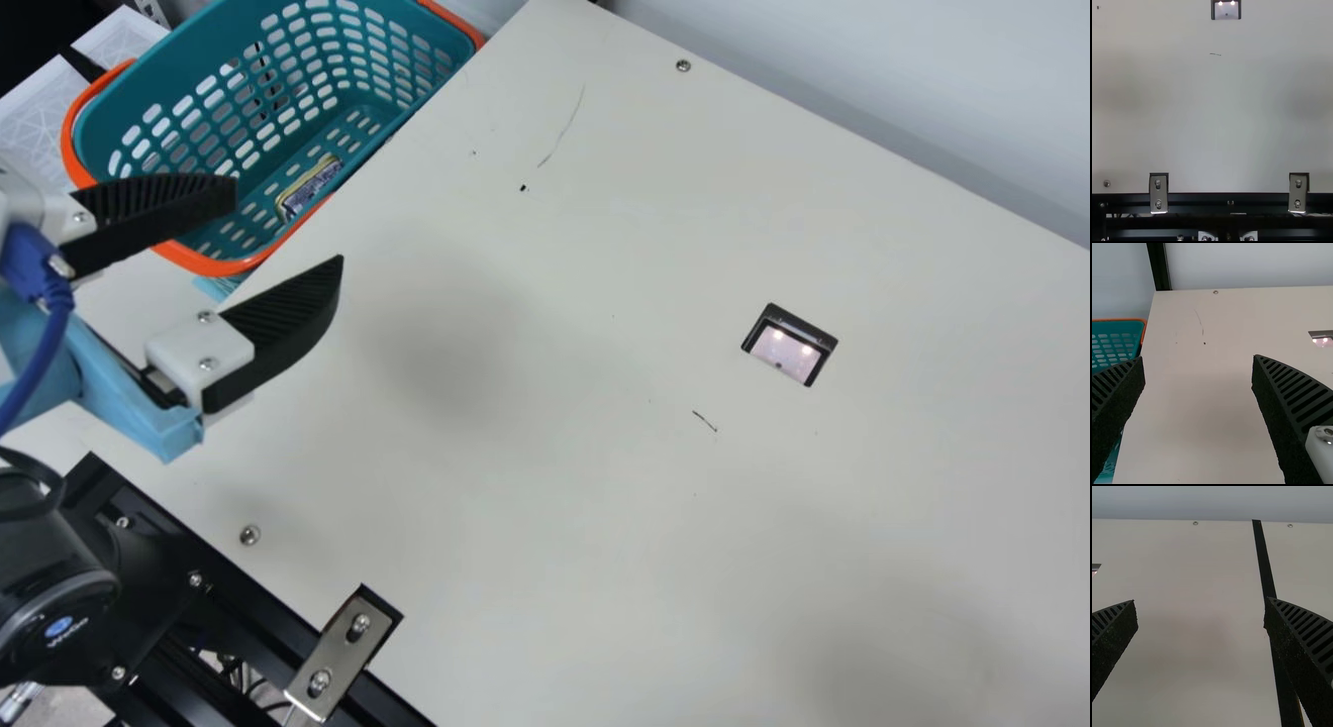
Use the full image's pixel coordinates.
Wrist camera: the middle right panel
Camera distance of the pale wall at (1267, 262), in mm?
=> 563
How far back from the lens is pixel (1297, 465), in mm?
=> 75
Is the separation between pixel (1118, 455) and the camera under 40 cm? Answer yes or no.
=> yes
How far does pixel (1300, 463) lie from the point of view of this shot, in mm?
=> 73
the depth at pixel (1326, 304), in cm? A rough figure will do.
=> 52
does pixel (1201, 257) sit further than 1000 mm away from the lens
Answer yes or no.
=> no
